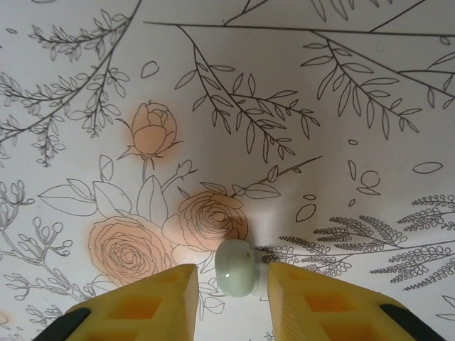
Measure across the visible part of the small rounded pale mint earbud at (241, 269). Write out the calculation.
True span ≈ 1.9 cm
Opposite edges: (241, 240), (241, 296)
Span in the image = 296 - 240 = 56 px
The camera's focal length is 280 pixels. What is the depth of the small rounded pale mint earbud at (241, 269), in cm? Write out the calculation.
Distance from the camera = focal length · true span / span in the image = 280 · 1.9 / 56 = 9.5 cm
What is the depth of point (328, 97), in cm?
8.2
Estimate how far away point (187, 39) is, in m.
0.083
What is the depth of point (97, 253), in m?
0.120
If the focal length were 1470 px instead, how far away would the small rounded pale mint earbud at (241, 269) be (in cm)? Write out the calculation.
Distance from the camera = focal length · true span / span in the image = 1470 · 1.9 / 56 = 49.9 cm
